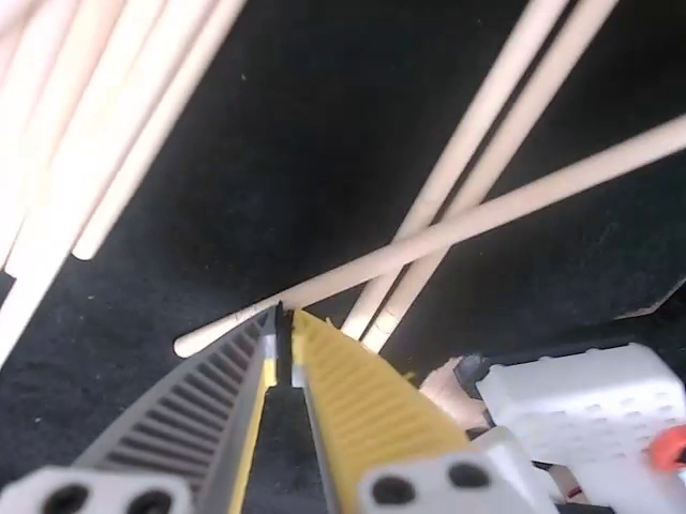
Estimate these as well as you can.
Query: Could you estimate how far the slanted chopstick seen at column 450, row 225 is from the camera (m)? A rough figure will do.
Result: about 0.12 metres
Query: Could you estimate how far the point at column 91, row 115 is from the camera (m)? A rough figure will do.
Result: about 0.10 metres
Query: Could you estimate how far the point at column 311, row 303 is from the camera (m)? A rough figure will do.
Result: about 0.13 metres
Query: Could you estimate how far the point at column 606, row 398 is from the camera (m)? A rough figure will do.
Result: about 0.14 metres
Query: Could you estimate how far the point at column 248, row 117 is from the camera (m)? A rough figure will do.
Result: about 0.10 metres
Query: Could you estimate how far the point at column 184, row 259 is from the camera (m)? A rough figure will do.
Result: about 0.12 metres
